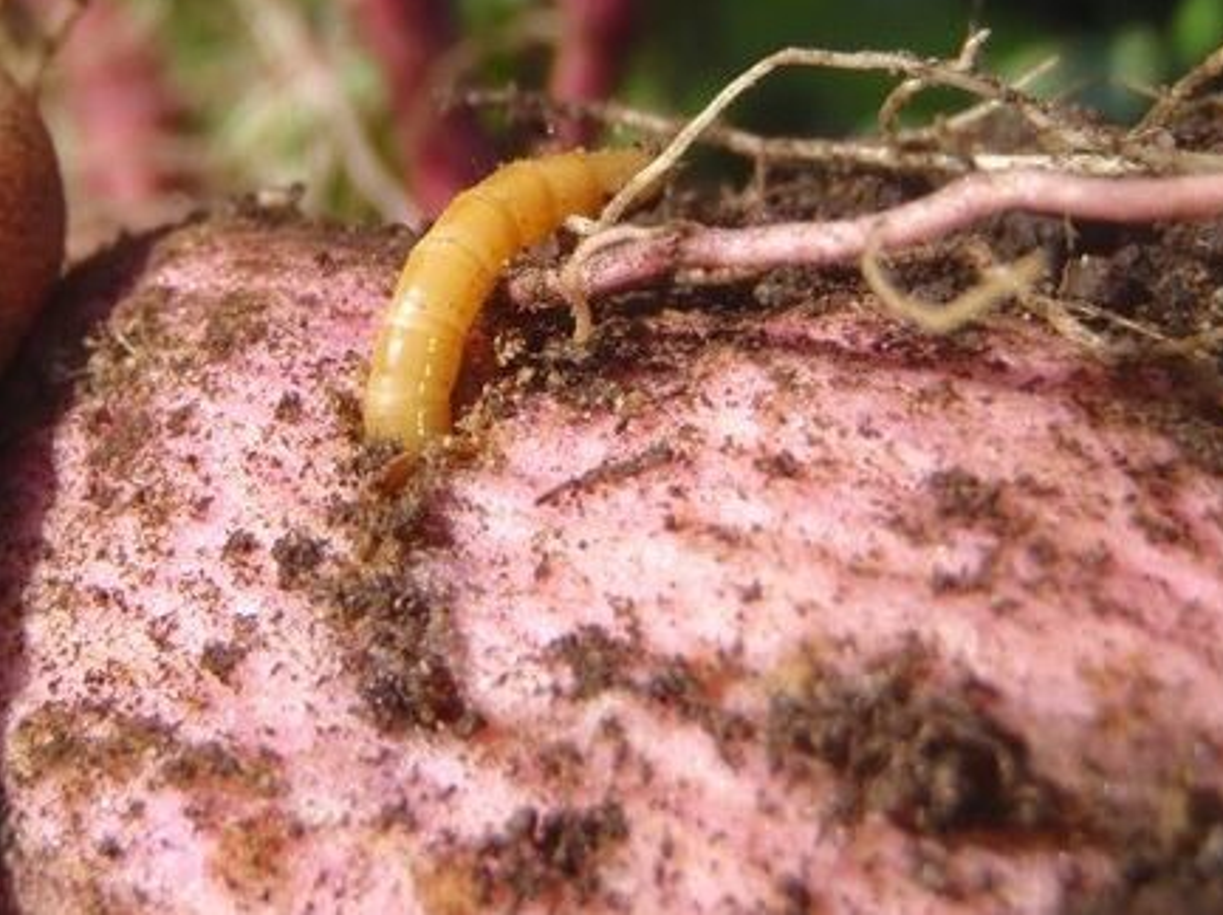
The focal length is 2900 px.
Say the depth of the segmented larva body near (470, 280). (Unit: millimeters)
105 mm
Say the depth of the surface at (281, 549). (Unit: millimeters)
103 mm
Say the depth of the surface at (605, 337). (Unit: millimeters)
107 mm
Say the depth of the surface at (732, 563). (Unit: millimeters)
99 mm
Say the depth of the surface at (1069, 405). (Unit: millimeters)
102 mm
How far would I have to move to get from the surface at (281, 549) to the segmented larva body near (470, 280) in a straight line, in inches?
0.5 in
